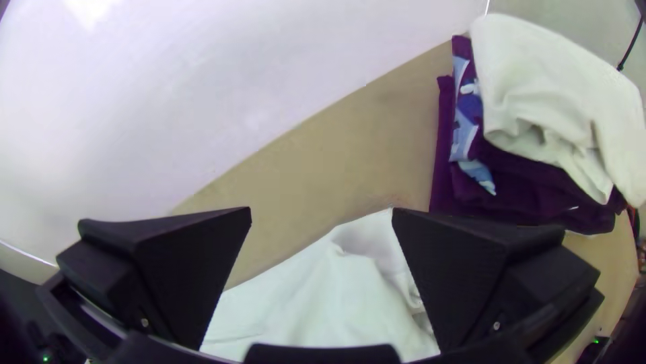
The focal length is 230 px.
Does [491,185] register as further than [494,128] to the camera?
Yes

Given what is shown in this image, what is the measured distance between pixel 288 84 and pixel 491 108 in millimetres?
350

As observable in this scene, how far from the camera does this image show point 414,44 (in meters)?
0.494

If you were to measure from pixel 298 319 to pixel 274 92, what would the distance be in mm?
365

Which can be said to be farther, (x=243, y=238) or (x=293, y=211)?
(x=293, y=211)

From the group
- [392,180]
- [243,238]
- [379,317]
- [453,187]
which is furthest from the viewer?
[392,180]

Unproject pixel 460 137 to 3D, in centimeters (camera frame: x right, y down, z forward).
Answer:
(12.3, -1.5, 18.1)

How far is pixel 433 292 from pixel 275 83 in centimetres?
40.0

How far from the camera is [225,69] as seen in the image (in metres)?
0.332

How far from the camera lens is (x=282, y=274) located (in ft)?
0.762

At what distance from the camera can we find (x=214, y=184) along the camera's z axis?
32.3 centimetres

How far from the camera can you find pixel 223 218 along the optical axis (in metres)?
0.080

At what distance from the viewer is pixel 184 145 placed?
39.0 centimetres

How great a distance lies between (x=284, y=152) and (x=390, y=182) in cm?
14.8

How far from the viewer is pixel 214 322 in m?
0.207

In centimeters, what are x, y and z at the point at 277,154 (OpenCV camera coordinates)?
(-6.5, 0.0, 32.1)

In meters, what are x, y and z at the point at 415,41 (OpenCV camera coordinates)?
(0.225, -0.277, 0.486)

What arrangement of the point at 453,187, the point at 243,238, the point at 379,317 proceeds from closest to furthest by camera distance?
1. the point at 243,238
2. the point at 379,317
3. the point at 453,187

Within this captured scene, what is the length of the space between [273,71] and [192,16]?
0.176 meters

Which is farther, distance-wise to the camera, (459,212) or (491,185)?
(459,212)

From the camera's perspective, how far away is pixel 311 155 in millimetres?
310

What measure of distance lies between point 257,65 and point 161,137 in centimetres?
22.2

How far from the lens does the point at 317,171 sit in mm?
297
